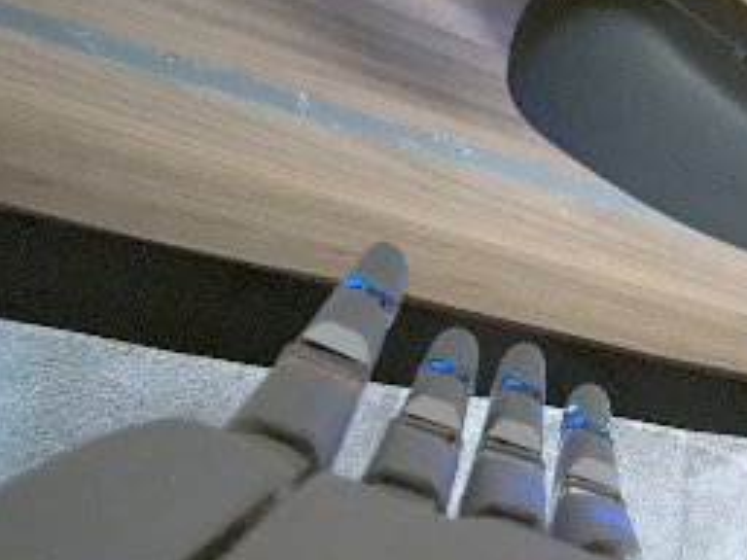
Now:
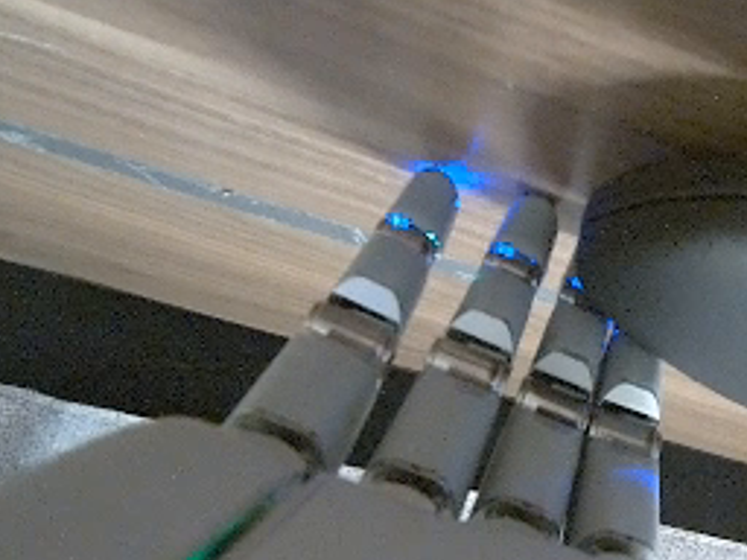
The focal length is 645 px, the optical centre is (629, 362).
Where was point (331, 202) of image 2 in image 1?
[277, 60]
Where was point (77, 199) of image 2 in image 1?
[0, 84]
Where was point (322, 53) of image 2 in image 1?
out of view
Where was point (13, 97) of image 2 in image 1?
out of view
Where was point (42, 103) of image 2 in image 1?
out of view
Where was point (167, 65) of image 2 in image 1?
out of view
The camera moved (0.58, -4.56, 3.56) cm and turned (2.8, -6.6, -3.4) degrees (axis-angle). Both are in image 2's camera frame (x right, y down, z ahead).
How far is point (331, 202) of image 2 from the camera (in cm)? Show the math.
In image 1: (277, 60)
Lens distortion: small, but non-square pixels can throw off triangulation
Depth ≈ 21.2 cm
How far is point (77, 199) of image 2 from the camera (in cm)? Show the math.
In image 1: (0, 84)
Lens distortion: small, but non-square pixels can throw off triangulation
Depth ≈ 27.0 cm
